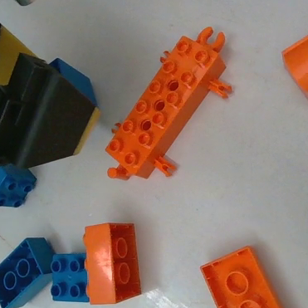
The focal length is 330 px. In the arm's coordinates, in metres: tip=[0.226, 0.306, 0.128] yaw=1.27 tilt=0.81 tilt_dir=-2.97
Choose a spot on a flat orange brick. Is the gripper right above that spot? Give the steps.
Flat orange brick: at (251, 301)
Spot straight below the gripper: (233, 257)
Error right in the picture ≈ 0.009 m
Error up in the picture ≈ -0.022 m
Picture right, in the arm's axes = (cos(yaw), sin(yaw)) = (cos(1.27), sin(1.27)) = (0.296, 0.955)
Picture up, in the arm's axes = (-sin(yaw), cos(yaw)) = (-0.955, 0.296)
Move = error right × picture right + error up × picture up = 0.009 × (0.296, 0.955) + (-0.022) × (-0.955, 0.296) = (0.024, 0.002) m
Goal = tip + move = (0.226, 0.306) + (0.024, 0.002) = (0.250, 0.308) m
Length of the move = √(0.024² + 0.002²) = 0.024 m
Lined up (within 0.02 m)? 0.024 ≥ 0.02, so no
